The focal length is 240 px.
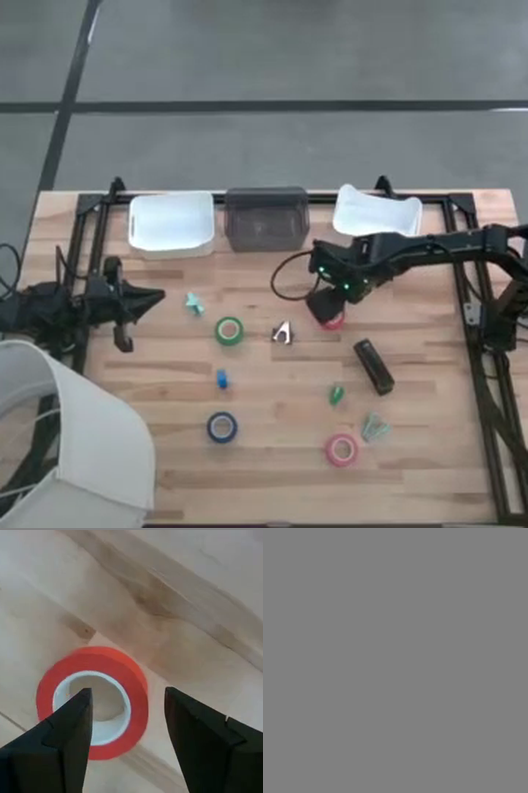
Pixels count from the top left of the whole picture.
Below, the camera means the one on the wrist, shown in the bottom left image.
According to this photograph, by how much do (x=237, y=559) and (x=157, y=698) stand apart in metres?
0.090

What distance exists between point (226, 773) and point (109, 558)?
4.59 inches

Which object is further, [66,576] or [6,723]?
[6,723]

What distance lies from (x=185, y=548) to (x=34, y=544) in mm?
85

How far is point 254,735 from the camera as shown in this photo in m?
0.067

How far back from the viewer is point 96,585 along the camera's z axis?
0.136 m

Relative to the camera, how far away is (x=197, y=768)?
0.078m

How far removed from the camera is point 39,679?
15.0 cm

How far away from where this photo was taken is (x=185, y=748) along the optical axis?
8.6 cm

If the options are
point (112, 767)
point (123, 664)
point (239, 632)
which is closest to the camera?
point (123, 664)

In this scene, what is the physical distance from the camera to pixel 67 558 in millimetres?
133

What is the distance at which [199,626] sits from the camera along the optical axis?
0.459 feet

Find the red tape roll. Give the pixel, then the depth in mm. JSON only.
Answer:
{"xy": [136, 699], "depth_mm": 124}

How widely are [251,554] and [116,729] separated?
0.393ft

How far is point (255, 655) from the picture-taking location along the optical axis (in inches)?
5.66

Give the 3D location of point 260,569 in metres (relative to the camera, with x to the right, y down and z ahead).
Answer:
(0.069, -0.050, 0.134)

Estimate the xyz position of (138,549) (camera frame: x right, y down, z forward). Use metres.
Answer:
(0.004, -0.061, 0.131)

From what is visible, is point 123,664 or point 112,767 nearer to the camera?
point 123,664
